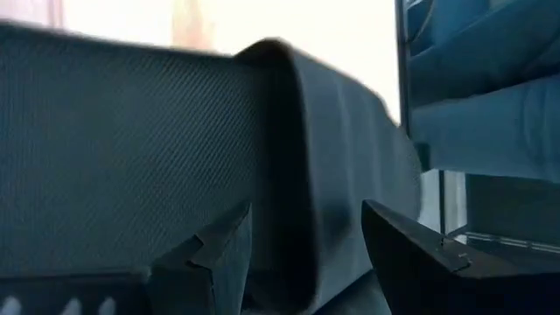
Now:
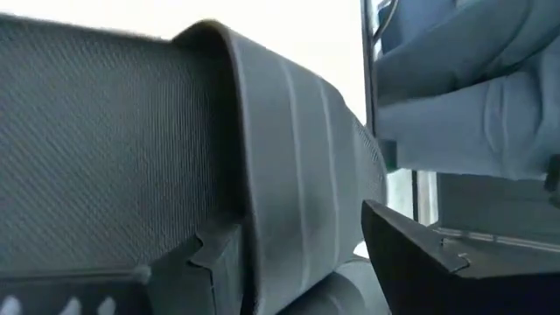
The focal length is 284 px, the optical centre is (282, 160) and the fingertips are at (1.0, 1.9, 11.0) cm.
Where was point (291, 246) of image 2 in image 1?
[339, 242]
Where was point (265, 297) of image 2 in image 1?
[323, 288]
